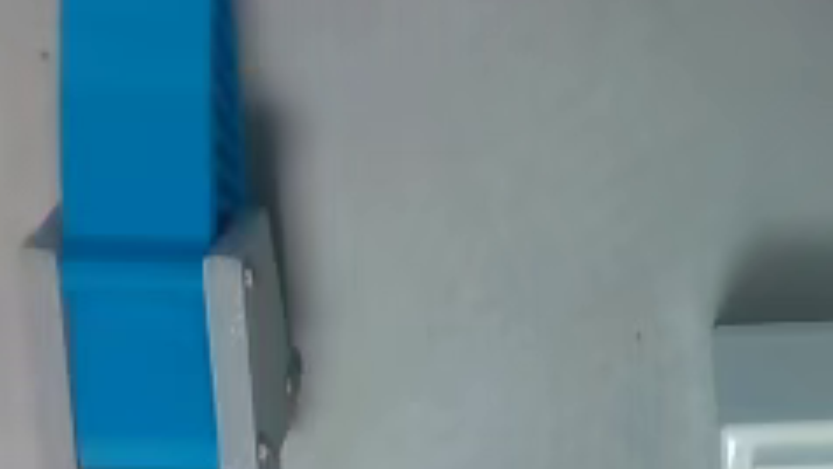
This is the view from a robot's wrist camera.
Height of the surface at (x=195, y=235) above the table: 0.033 m.
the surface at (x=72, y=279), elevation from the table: 0.038 m.
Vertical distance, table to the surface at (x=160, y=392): 0.039 m.
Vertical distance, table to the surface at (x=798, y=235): 0.000 m.
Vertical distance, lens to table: 0.390 m.
